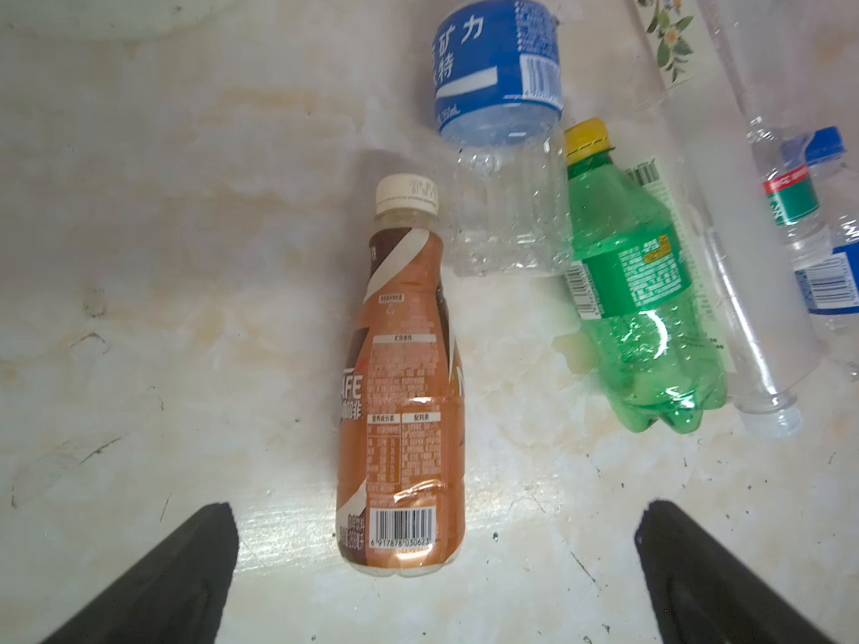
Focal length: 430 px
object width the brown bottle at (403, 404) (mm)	53
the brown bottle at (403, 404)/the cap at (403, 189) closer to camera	brown bottle
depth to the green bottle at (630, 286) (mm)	216
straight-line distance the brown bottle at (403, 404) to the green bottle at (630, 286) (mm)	125
